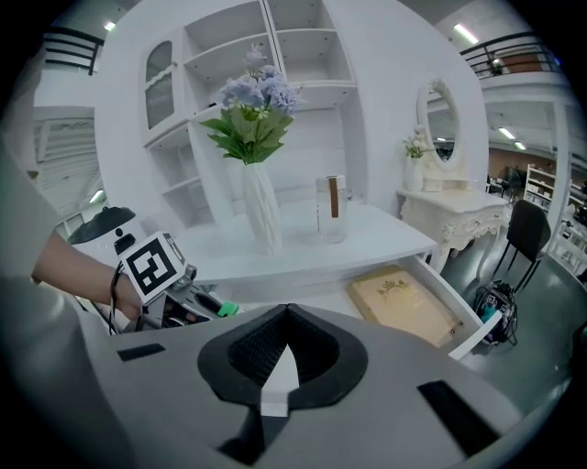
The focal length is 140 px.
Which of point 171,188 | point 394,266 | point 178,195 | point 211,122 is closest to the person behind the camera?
point 211,122

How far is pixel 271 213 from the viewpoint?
0.297 metres

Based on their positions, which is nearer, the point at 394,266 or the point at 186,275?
the point at 186,275

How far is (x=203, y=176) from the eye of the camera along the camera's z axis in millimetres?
518

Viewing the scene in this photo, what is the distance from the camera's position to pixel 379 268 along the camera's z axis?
0.335 m

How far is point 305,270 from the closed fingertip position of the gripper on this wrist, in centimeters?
17.0

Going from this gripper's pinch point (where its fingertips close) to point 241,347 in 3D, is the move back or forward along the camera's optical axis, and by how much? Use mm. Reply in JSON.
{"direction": "back", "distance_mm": 54}

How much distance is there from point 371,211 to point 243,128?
506 millimetres

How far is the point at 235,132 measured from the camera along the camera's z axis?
0.672 feet

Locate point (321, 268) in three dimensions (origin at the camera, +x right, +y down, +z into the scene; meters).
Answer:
(0.062, 0.068, 0.270)

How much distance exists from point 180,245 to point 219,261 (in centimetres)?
32.6

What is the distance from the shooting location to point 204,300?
0.193 meters

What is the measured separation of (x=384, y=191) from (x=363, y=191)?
1.118 ft

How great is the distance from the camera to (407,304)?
8.71 inches

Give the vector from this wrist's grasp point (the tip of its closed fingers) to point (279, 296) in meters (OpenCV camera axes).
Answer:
(-0.025, 0.121, 0.268)

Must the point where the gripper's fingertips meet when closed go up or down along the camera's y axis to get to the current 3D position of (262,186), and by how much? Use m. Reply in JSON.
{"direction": "up", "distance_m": 0.153}

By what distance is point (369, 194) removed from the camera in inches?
22.09

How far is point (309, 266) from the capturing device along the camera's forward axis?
277mm

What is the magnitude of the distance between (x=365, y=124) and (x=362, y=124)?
0.044 ft

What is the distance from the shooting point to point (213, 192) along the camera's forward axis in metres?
0.589

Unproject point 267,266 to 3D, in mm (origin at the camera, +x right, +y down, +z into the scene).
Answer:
(-52, 68, 300)

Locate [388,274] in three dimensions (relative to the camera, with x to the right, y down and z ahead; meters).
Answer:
(0.253, 0.101, 0.309)

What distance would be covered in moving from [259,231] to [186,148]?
83.0 centimetres

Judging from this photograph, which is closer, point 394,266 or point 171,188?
point 394,266

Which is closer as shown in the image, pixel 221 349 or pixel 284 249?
pixel 221 349

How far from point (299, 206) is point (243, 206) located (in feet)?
1.137

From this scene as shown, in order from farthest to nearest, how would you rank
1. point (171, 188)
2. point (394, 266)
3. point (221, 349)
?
point (171, 188) > point (394, 266) > point (221, 349)
